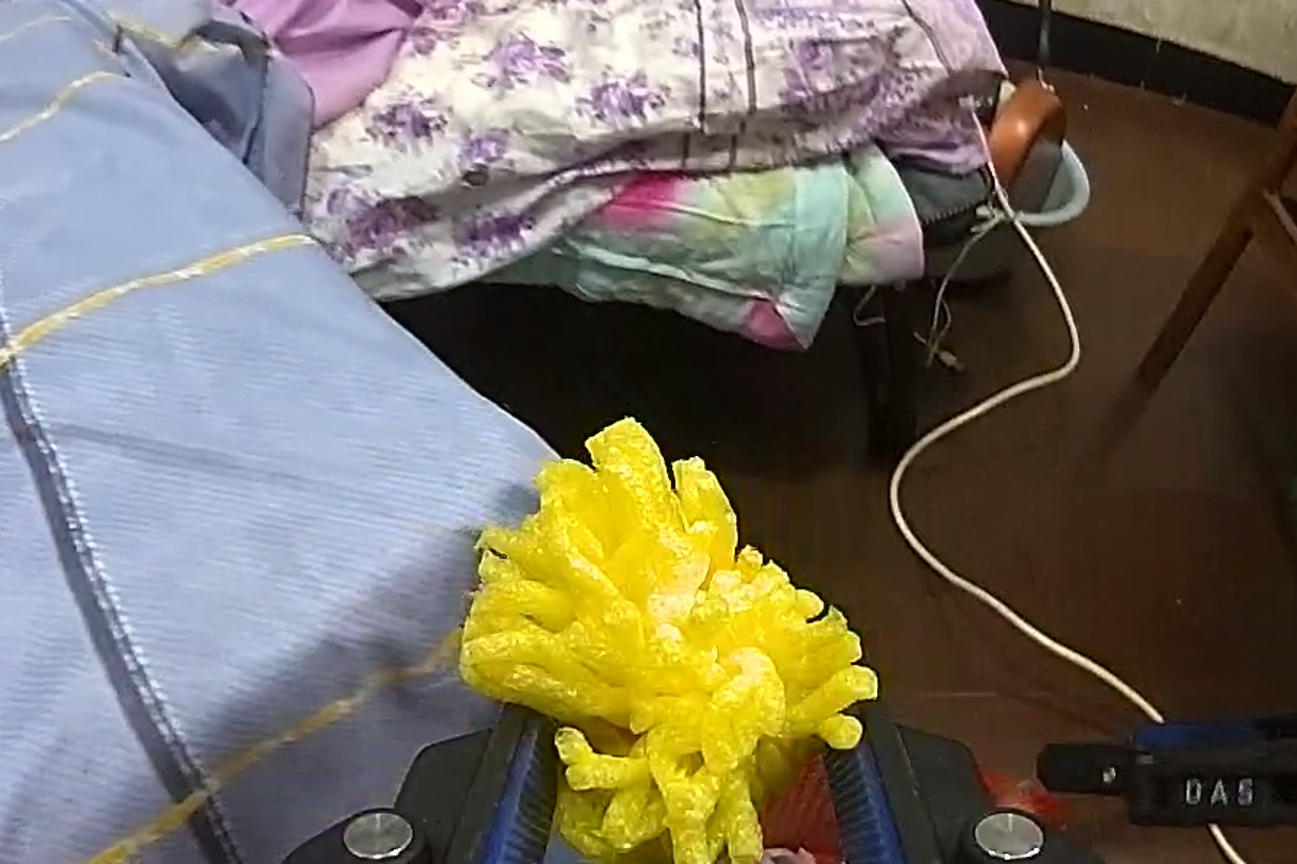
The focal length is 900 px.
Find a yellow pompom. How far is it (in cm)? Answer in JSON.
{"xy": [690, 675], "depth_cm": 8.8}
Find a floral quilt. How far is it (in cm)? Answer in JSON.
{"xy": [713, 13], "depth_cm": 59.3}
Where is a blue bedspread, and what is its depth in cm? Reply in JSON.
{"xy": [125, 564], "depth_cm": 17.3}
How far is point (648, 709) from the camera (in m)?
0.086
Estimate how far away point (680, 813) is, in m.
0.081
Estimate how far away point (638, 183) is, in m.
0.603
